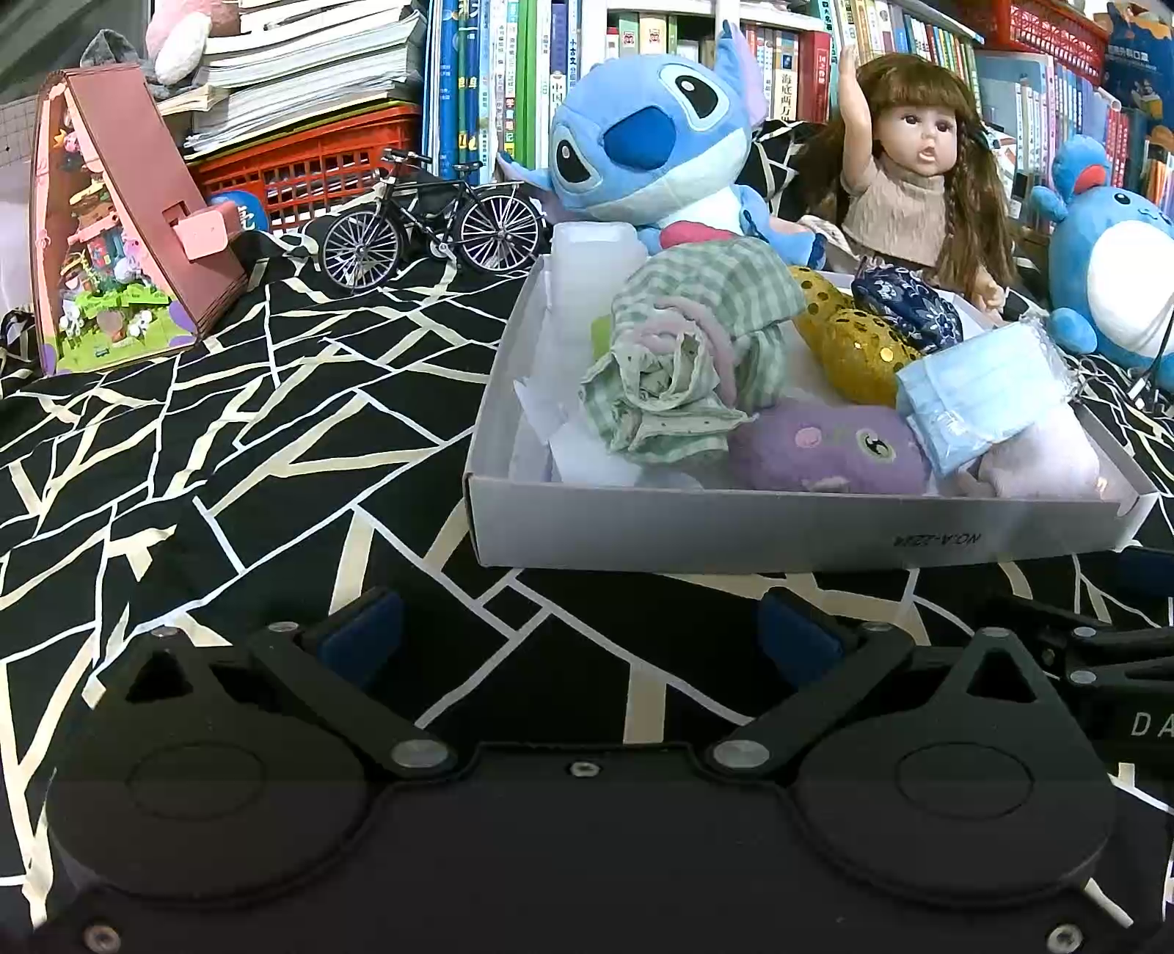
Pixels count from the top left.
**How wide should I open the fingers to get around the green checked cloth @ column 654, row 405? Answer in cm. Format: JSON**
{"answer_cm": 6.3}

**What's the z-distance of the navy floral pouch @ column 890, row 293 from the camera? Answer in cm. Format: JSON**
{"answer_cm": 21.1}

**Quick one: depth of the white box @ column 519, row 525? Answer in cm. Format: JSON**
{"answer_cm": 15.6}

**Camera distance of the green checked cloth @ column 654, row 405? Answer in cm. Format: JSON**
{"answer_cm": 15.3}

